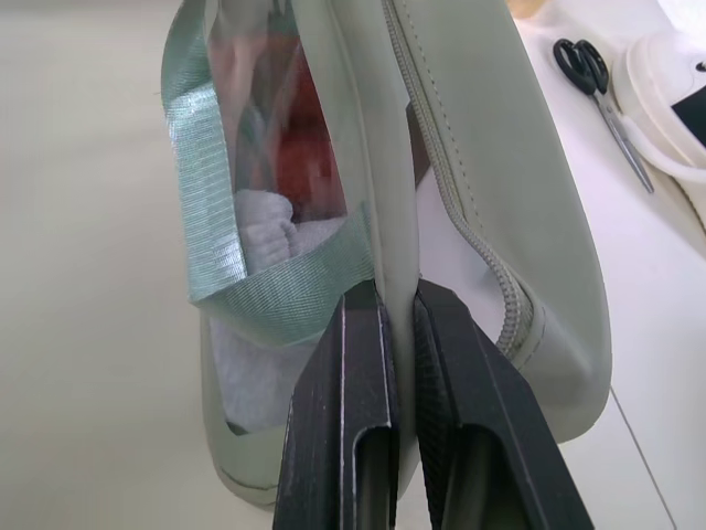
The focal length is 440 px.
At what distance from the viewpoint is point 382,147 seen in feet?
0.293

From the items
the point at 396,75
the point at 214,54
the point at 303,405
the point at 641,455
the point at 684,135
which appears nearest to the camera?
the point at 303,405

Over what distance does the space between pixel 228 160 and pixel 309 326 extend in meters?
0.079

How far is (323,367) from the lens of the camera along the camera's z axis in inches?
2.61

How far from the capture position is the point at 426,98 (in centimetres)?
11.1

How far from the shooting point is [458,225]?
0.106 m

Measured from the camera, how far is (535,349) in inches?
3.59

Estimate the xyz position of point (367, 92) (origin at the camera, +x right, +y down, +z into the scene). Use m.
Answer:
(0.004, -0.036, 0.092)

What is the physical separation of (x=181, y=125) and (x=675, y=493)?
34.5 centimetres

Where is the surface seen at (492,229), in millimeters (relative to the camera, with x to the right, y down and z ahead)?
(36, -9, 109)

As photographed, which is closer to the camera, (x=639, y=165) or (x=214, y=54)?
(x=214, y=54)

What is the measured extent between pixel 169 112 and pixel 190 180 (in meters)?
0.033

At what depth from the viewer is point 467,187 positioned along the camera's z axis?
109 mm

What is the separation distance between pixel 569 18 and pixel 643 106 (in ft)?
0.466

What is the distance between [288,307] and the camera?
0.119 meters

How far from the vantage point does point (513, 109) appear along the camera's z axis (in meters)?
0.120

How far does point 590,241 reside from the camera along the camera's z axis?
0.118m

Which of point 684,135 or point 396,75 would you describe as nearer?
point 396,75

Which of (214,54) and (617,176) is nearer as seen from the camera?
(214,54)

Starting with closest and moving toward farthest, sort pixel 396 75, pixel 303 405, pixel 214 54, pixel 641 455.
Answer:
pixel 303 405 → pixel 396 75 → pixel 214 54 → pixel 641 455

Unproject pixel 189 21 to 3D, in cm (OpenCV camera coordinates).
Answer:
(-5.9, -9.1, 16.1)

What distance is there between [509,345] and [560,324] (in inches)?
0.80

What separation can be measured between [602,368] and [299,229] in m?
0.106
